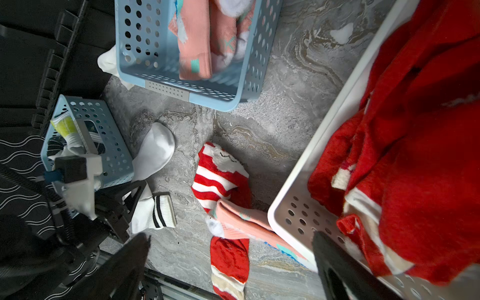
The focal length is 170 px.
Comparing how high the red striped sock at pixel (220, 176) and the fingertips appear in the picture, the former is higher.
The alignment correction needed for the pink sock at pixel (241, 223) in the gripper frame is 0.9 cm to the right and 7.6 cm down.
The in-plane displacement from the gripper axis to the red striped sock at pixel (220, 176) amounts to 2.0 cm to the left and 6.1 cm down.
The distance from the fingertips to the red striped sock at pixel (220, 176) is 15.7 cm.
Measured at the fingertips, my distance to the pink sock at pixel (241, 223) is 10.9 cm.
